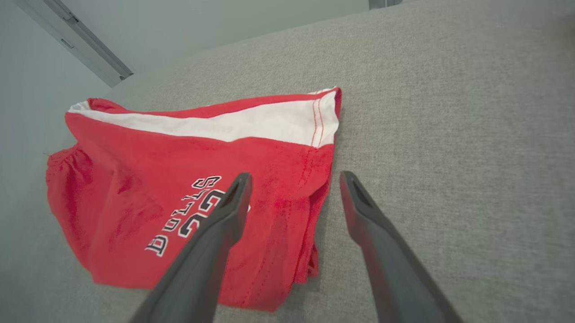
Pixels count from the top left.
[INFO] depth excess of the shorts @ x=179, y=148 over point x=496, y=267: 98 mm.
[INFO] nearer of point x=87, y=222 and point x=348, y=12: Point x=87, y=222.
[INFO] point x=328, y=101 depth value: 157 mm.
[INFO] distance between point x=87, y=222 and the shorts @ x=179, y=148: 112 mm.
